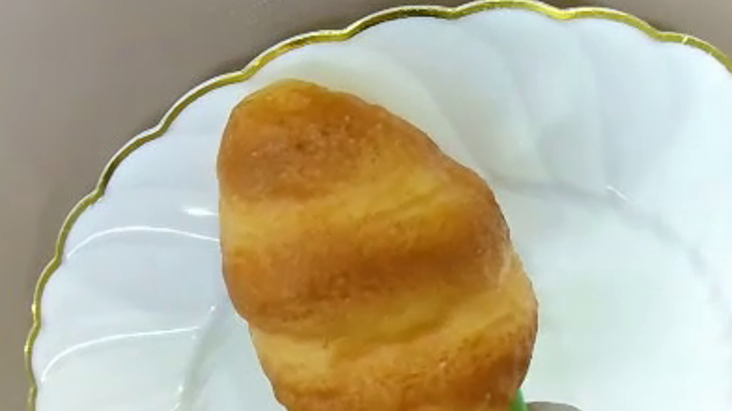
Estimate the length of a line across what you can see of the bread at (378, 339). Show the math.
Real size ≈ 4.7 cm
Opposite edges: (273, 388), (526, 272)
Size in the image = √((526 - 273)² + (388 - 272)²) = 278 px
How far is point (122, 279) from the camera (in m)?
0.14
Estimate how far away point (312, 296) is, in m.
0.10
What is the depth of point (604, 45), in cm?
11.9
